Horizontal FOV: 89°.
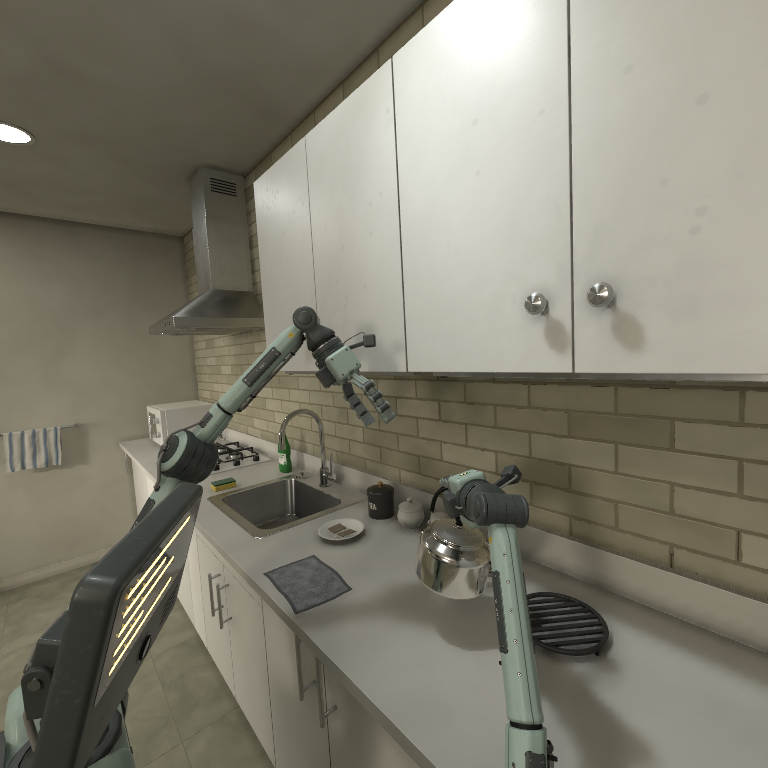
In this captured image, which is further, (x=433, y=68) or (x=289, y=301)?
(x=289, y=301)

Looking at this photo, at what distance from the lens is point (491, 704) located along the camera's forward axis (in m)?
0.63

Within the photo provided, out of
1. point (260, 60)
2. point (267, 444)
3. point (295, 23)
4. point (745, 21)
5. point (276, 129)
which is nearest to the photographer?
point (745, 21)

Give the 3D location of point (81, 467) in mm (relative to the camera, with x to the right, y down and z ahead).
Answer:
(-2214, 611, 2830)

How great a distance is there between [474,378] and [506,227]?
56.9 cm

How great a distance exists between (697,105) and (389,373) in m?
0.70

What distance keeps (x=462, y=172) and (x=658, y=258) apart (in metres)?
0.37

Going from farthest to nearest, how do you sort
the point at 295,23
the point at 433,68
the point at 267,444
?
the point at 267,444, the point at 295,23, the point at 433,68

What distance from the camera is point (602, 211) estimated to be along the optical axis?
0.54 metres

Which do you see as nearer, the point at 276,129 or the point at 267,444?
the point at 276,129

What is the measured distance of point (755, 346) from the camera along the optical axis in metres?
0.43

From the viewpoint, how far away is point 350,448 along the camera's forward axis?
1679 mm

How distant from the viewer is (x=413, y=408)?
136.2 centimetres

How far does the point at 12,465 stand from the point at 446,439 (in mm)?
2939

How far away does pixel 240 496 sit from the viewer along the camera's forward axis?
1711 millimetres

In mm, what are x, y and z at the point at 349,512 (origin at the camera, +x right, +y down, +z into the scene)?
(-127, 474, 1427)

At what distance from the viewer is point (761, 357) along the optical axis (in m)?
0.43

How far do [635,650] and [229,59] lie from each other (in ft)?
6.64

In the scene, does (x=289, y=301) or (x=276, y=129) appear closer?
(x=289, y=301)

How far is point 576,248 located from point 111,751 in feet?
2.79

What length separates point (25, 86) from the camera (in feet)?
4.69

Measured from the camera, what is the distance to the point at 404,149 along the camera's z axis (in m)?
0.80

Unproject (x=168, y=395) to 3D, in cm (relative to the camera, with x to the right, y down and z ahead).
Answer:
(-177.8, 9.5, 318.9)
